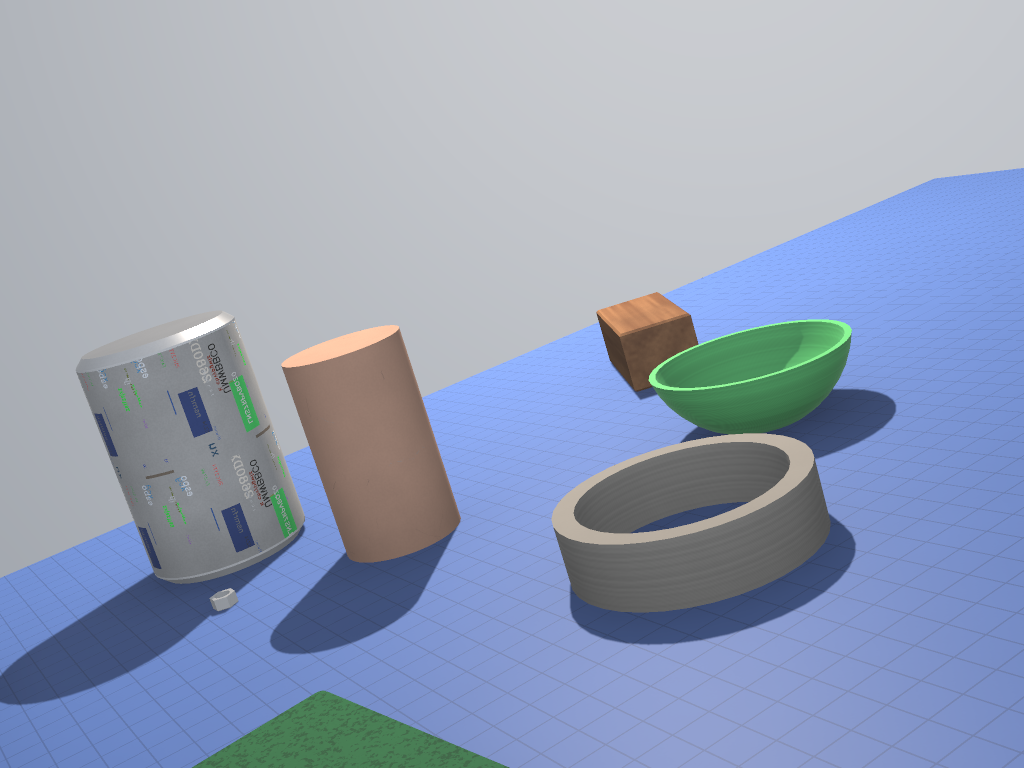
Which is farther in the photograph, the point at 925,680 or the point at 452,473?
the point at 452,473

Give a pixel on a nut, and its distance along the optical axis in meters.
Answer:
(224, 599), 0.509 meters

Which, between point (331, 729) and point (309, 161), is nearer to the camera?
point (331, 729)

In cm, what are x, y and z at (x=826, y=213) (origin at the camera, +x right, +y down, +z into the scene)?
(70.6, -38.3, 275.5)

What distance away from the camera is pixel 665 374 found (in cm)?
55.8

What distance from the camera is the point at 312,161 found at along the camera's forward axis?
3.031m

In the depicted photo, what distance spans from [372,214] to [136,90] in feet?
2.248

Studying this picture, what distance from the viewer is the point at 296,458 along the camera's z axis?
28.74 inches

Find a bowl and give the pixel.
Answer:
(751, 360)

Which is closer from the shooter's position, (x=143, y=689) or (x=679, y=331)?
(x=143, y=689)

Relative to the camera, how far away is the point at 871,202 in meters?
2.723

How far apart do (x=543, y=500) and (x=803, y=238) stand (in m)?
0.486

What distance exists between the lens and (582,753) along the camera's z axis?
0.320 m

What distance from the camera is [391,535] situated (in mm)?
506

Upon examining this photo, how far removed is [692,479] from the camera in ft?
1.511

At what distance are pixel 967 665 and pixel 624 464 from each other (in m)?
0.174

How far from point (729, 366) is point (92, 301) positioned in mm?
3009

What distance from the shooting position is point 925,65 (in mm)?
2613

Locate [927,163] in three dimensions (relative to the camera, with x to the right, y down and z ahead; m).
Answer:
(0.904, -0.480, 2.670)
